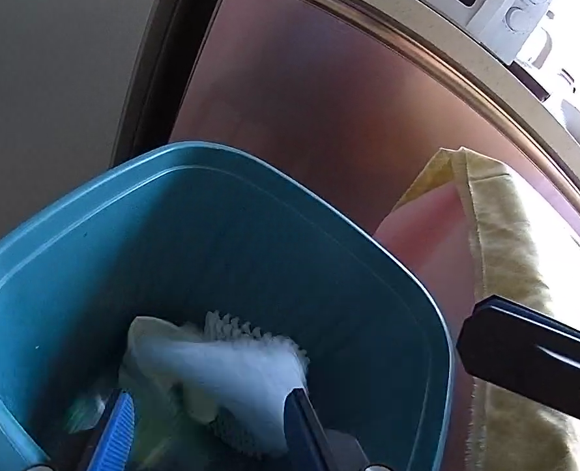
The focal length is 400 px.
Work out how far the pink-brown cabinet seen at column 335, row 106 is from the camera's viewpoint. Use a full sentence.
The pink-brown cabinet seen at column 335, row 106 has a depth from the camera of 523 mm.
Compared with pixel column 331, row 441, is pixel column 479, row 75 farther from the camera? Reply YES or NO.
YES
Compare the depth of pixel column 148, row 352 and pixel column 109, row 227. Which is farther? Use a full sentence.
Between pixel column 148, row 352 and pixel column 109, row 227, the more distant from the lens is pixel column 148, row 352.
Give the 3D distance separating pixel column 322, row 437 and pixel column 331, row 441. Use a full sentence.
The distance from pixel column 322, row 437 to pixel column 331, row 441 is 3 mm.
